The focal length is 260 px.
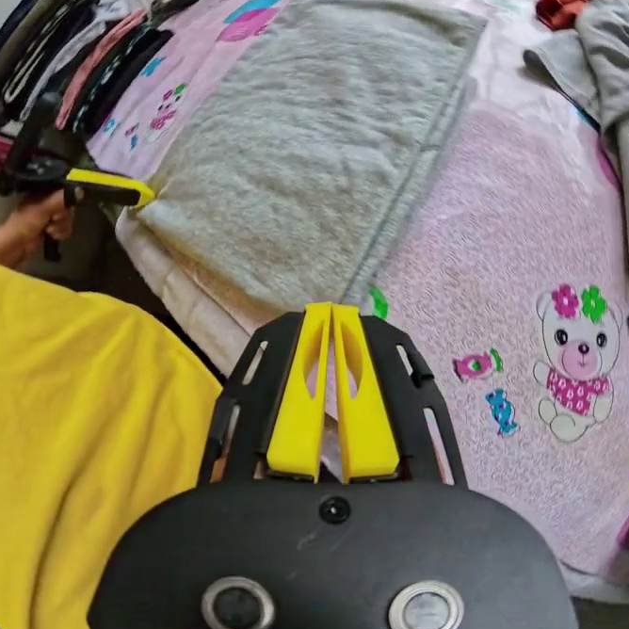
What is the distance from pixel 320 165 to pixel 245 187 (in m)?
0.080

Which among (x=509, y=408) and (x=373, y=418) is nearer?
(x=373, y=418)

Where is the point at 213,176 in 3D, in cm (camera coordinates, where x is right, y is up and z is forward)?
(-11.4, 15.2, 25.9)

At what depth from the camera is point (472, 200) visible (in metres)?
0.202

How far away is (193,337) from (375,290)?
22.0 cm

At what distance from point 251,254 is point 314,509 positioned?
0.735 feet

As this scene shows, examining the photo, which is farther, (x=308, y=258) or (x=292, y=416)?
(x=308, y=258)

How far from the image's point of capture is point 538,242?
182 millimetres

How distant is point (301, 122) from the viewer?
0.739 ft

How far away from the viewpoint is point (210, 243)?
0.256 metres

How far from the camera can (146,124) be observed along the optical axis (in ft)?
1.270

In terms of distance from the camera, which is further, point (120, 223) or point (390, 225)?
point (120, 223)

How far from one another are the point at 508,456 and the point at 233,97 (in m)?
0.492

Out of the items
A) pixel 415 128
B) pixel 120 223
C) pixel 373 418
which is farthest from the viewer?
pixel 120 223

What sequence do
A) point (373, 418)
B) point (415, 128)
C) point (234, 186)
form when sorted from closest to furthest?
point (373, 418)
point (415, 128)
point (234, 186)

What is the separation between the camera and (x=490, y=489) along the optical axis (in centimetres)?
18.0

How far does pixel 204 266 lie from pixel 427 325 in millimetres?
224

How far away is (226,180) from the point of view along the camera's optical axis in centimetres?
25.1

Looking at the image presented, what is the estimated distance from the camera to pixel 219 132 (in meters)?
0.260

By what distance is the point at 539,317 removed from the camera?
0.180m

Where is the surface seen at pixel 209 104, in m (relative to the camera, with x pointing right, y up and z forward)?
(-0.142, 0.272, 0.265)

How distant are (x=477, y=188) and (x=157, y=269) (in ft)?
1.286

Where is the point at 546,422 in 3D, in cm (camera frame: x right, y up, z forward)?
(20.7, -10.0, 17.0)
